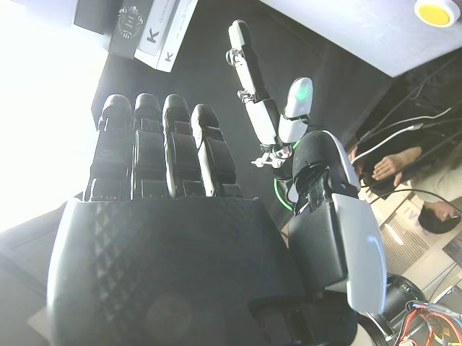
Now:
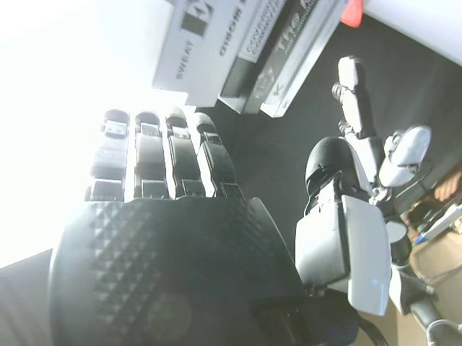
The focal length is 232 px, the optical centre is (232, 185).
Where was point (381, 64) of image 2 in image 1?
[282, 50]
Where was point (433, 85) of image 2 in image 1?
[327, 67]
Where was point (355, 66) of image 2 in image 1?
[239, 25]
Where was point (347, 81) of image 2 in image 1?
[236, 44]
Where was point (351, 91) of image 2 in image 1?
[240, 53]
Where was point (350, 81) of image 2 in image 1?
[237, 41]
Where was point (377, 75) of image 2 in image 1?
[281, 60]
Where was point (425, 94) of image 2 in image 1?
[322, 75]
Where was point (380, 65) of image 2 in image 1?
[282, 51]
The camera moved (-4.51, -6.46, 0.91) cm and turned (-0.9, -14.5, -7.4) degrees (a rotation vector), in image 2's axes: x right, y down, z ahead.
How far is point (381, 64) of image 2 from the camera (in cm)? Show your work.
Match in image 1: (282, 50)
Lens distortion: too large to triangulate
Depth by eye ~ 71.3 cm
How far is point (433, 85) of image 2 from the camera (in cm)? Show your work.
Match in image 1: (327, 67)
Lens distortion: too large to triangulate
Depth by eye ~ 69.7 cm
